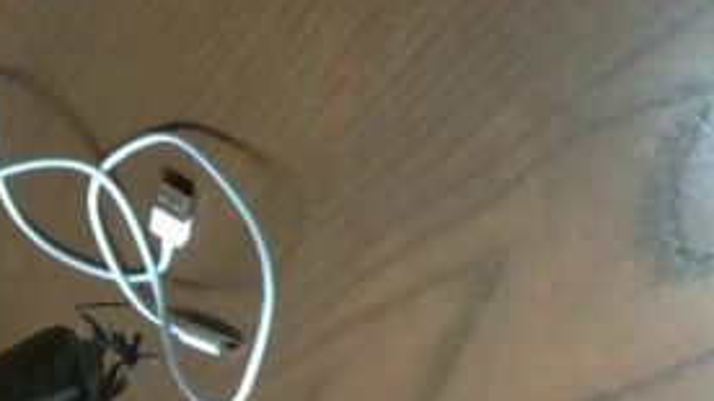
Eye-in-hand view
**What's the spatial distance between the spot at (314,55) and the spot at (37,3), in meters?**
roughly 0.107 meters

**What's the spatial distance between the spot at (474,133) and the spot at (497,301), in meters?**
roughly 0.062 meters

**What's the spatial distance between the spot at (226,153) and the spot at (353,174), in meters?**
roughly 0.048 meters

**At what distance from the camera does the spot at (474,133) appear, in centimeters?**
roughly 24.3 centimeters

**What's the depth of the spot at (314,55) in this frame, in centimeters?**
roughly 25.6 centimeters

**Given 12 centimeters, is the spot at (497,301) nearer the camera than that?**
no

